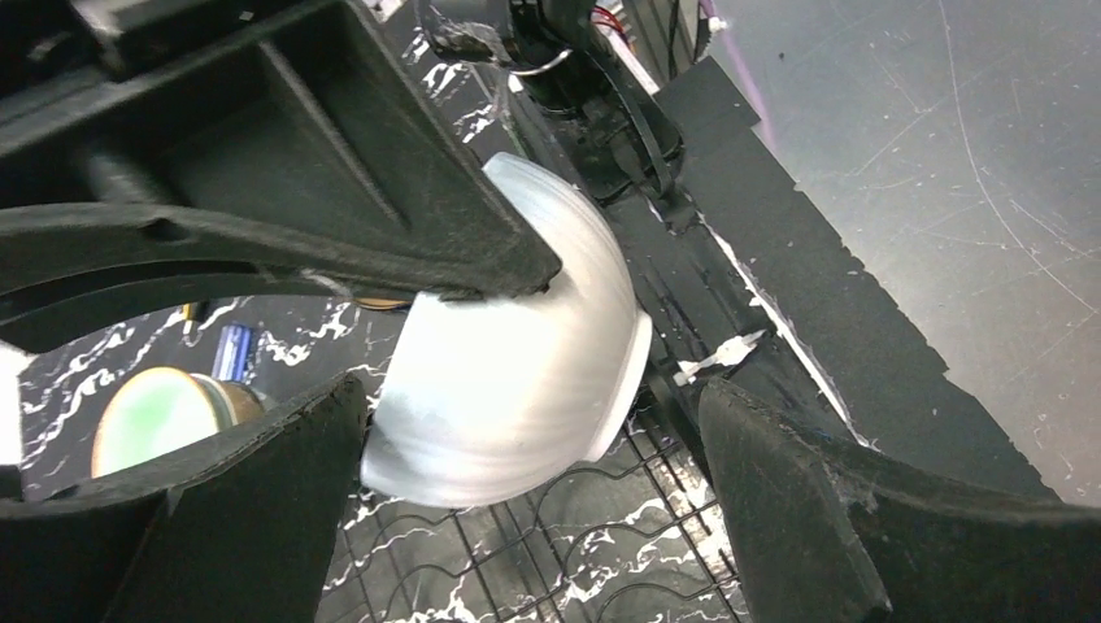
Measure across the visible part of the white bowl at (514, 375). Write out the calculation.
Real size ~ 9.6 cm
Opposite edges: (460, 507), (585, 196)
Size in pixels = sqrt((585 - 460)**2 + (507 - 196)**2) = 335 px
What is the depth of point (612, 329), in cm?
15.0
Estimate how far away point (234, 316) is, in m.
0.540
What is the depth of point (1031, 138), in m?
0.287
